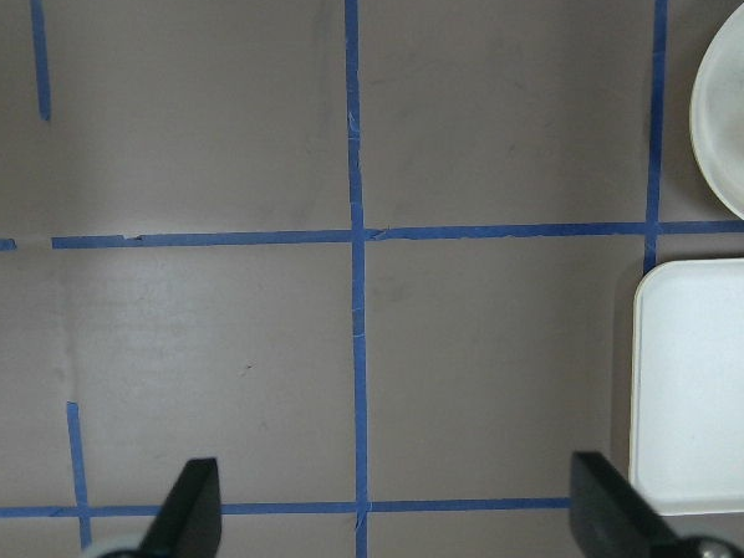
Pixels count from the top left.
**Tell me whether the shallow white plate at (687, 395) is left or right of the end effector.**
right

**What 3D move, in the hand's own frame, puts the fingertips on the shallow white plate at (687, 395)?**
right: 0.273 m, then down: 0.093 m, then forward: 0.319 m

